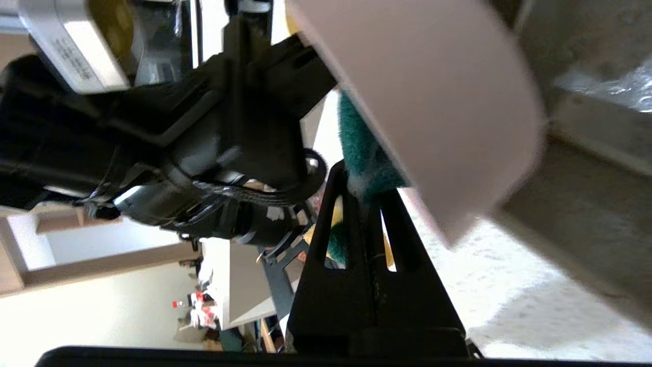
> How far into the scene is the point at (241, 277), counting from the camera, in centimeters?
It's roughly 161.3 centimeters from the lens.
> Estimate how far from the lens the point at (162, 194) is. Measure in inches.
8.5 inches, roughly.
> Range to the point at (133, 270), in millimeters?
Roughly 3162 millimeters from the viewpoint.
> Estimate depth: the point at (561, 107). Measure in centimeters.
The point at (561, 107) sits about 36.8 centimeters away.
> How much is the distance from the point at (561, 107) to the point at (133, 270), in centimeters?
Approximately 365.9 centimeters.
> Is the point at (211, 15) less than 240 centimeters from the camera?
yes
